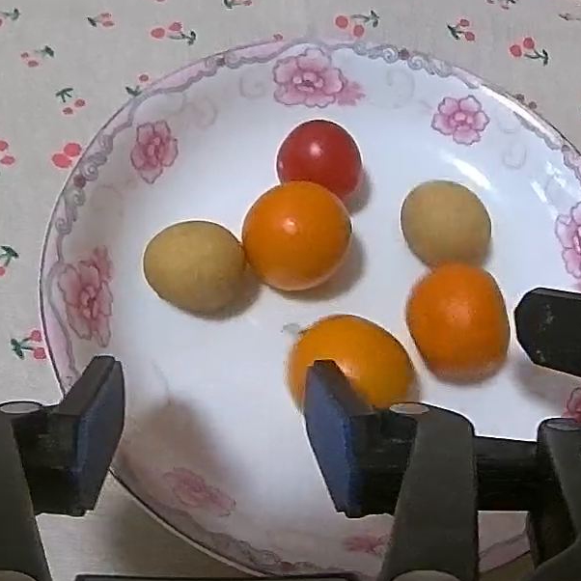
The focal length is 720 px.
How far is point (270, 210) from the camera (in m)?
0.21
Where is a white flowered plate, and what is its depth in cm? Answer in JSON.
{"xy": [212, 453], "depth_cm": 19.2}
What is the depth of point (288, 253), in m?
0.21
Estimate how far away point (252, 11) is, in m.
0.31
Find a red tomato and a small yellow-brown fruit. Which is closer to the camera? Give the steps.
Red tomato: at (319, 152), depth ≈ 22.8 cm
Small yellow-brown fruit: at (197, 265), depth ≈ 20.5 cm
Depths: 20.5 < 22.8
Closer to the camera: small yellow-brown fruit
